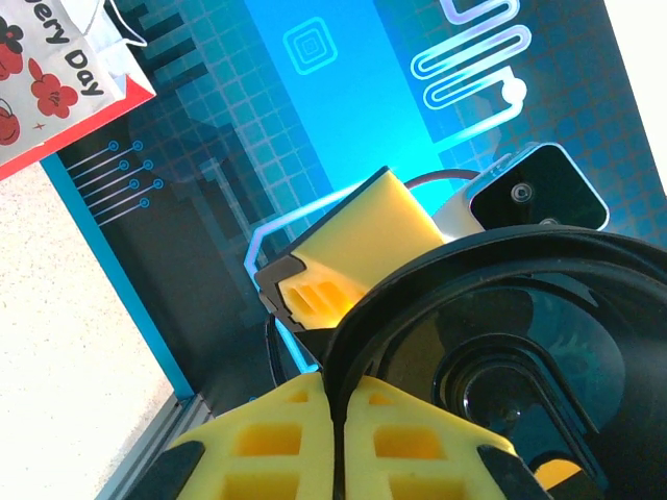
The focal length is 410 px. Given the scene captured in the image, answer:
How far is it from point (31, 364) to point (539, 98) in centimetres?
83.4

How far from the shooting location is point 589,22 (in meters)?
0.661

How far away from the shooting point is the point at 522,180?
0.546 feet

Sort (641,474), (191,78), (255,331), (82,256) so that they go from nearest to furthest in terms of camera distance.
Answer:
1. (641,474)
2. (82,256)
3. (191,78)
4. (255,331)

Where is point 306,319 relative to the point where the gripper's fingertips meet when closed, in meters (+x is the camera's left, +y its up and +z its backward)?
(0.009, 0.013, -0.029)

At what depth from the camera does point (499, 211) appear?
0.172 meters

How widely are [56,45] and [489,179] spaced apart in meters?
0.410

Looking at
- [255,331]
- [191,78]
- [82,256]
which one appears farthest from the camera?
[255,331]

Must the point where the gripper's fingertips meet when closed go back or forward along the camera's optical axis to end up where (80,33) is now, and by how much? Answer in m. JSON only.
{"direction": "forward", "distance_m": 0.277}

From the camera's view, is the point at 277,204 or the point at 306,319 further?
the point at 277,204

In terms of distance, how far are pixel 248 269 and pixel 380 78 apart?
406 millimetres

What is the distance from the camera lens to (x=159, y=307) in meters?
0.757

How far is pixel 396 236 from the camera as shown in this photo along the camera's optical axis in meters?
0.094

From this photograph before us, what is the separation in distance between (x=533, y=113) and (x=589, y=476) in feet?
2.326

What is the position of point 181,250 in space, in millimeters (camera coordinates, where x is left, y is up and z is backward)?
(276, -2, -739)

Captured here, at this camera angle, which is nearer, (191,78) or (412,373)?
(412,373)

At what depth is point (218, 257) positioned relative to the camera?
2.430ft

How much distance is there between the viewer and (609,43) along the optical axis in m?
0.665

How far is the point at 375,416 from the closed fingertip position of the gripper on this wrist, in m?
0.024

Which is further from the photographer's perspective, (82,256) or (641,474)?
(82,256)

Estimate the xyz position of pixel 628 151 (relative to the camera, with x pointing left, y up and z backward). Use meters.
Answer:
(-0.512, 0.170, -0.696)

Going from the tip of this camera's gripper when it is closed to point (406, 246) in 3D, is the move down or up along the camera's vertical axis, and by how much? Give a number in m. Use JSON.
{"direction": "up", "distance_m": 0.035}

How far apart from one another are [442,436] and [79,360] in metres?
0.610

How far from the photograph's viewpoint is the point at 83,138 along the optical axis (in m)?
0.705

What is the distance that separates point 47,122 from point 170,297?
1.375ft

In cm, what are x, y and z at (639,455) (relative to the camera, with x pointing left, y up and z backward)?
(-7.2, -4.8, -9.4)

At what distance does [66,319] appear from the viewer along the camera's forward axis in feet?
1.817
